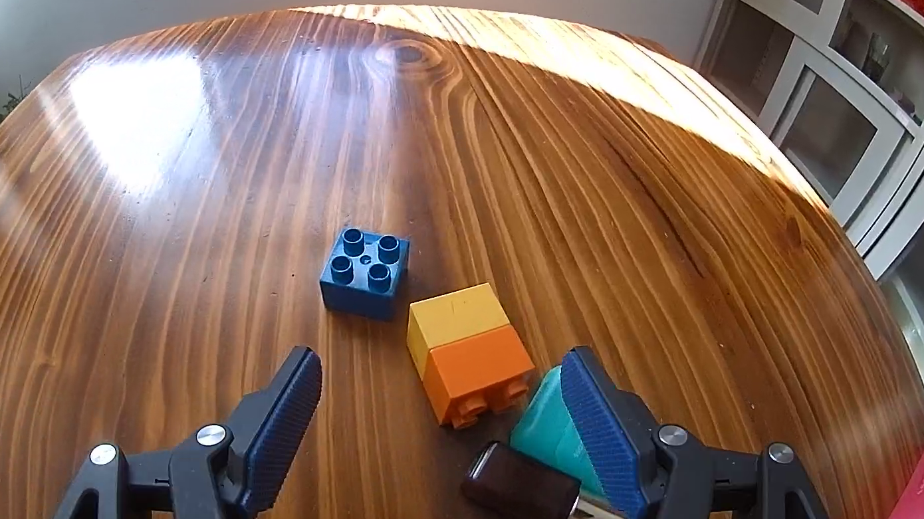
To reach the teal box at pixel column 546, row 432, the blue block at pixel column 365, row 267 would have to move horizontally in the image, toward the right.
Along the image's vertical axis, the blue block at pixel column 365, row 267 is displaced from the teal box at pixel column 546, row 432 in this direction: up.
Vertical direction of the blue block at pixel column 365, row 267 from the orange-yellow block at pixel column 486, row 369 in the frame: up
